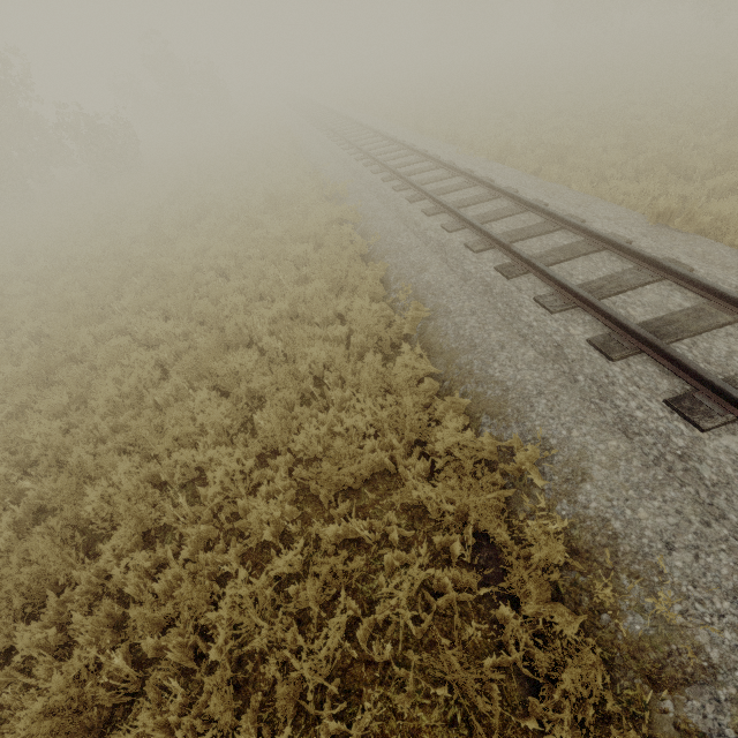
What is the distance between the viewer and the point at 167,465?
5.14 meters

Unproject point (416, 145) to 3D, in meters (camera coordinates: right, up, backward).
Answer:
(1.96, 9.13, -15.10)

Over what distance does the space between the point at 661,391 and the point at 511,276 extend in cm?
308

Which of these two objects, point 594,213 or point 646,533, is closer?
point 646,533

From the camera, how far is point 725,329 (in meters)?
4.85

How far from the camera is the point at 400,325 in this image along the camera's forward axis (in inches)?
267

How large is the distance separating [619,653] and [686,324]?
4.14 m

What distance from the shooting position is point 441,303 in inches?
261

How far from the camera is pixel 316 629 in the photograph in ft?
12.0

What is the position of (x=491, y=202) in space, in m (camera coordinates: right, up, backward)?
(3.11, 4.22, -9.35)

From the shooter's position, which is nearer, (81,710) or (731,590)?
(731,590)

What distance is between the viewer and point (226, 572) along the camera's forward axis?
13.8ft

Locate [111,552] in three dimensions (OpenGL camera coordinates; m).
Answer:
(-3.01, -2.15, -4.31)

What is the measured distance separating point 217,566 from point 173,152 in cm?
3081

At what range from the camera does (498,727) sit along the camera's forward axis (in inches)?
117

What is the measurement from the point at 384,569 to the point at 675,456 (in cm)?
322

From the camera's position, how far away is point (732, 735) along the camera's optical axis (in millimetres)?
2482

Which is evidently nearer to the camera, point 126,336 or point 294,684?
point 294,684

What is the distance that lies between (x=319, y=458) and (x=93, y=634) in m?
2.94

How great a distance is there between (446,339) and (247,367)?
3356 millimetres

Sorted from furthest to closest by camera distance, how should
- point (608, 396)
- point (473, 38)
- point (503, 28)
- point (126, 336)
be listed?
1. point (503, 28)
2. point (473, 38)
3. point (126, 336)
4. point (608, 396)

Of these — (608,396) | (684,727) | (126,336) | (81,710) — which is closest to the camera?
(684,727)
